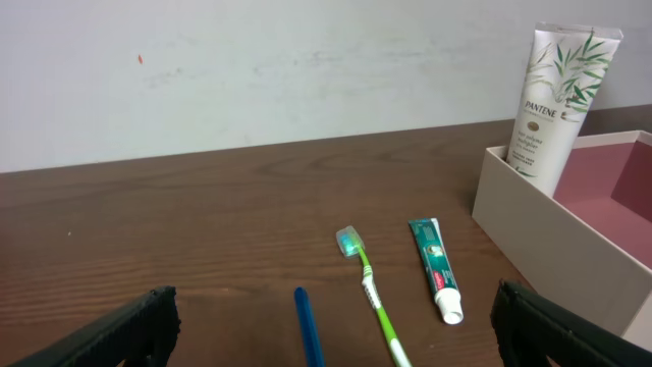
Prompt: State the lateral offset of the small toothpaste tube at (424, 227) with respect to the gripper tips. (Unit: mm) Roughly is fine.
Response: Maybe 106 mm to the right.

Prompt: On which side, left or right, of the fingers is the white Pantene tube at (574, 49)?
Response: Right!

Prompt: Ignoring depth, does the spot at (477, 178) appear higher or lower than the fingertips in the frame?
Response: The spot at (477, 178) is higher in the frame.

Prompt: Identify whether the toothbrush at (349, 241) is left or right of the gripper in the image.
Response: My answer: right.

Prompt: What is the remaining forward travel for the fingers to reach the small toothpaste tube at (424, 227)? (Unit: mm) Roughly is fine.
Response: 238 mm in the pointing direction.

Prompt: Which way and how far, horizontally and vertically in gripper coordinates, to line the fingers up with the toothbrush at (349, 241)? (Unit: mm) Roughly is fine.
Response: Move 23 mm to the right and 143 mm down.

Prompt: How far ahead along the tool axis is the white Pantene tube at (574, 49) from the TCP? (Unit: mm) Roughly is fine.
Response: Something like 209 mm.

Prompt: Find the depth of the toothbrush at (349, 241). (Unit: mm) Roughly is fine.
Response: That's 363 mm.

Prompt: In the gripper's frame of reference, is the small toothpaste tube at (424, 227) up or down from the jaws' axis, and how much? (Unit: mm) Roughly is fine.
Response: It's 133 mm down.

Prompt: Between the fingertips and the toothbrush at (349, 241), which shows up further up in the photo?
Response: The toothbrush at (349, 241) is further up in the photo.

